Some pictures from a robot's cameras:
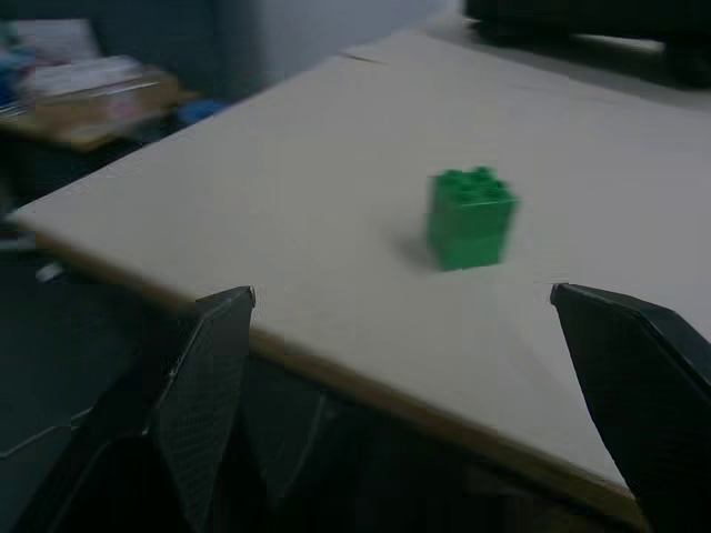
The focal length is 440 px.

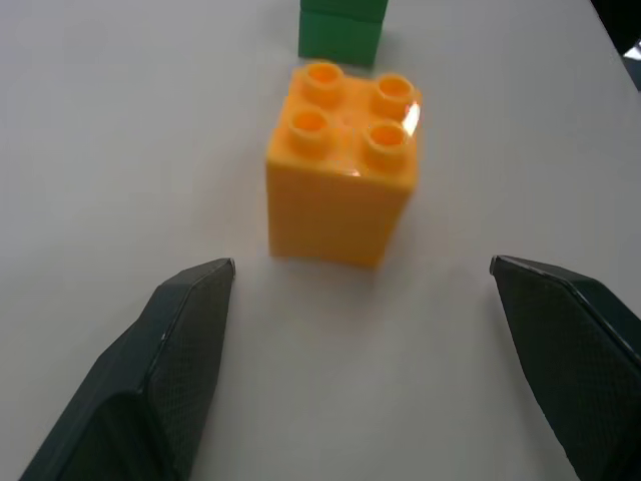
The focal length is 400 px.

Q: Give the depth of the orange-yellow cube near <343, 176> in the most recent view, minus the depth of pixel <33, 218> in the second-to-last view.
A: -17.8 cm
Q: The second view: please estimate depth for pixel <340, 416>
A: about 8.7 cm
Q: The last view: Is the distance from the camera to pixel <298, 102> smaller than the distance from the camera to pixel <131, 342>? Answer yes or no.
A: no
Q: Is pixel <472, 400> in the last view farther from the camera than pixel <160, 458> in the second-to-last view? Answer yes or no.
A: yes
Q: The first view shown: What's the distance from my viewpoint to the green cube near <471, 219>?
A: about 19.2 cm
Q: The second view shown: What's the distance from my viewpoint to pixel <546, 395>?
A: about 7.7 cm
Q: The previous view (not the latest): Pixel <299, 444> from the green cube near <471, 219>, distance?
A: about 81.2 cm
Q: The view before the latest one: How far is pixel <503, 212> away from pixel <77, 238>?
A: about 22.7 cm
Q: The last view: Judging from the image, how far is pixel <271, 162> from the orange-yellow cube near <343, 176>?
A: about 1.4 cm
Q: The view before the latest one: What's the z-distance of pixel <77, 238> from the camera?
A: about 24.3 cm
